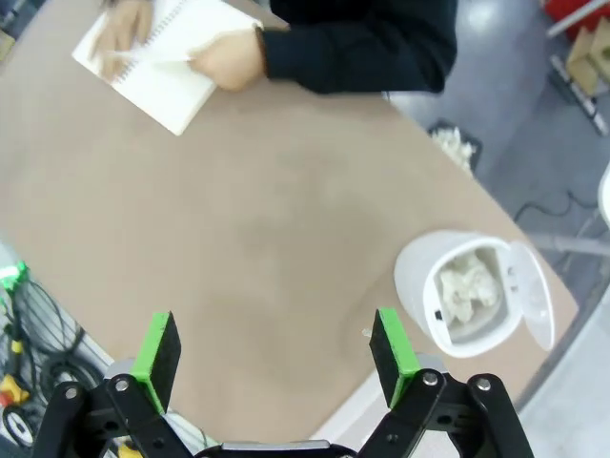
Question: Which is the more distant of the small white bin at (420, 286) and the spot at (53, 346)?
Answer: the spot at (53, 346)

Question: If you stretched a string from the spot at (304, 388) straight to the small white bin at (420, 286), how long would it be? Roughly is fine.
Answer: 26 centimeters

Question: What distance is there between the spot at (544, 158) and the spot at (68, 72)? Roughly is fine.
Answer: 180 centimeters

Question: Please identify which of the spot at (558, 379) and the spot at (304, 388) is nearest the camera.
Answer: the spot at (304, 388)

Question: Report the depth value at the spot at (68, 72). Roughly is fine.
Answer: 46 centimeters

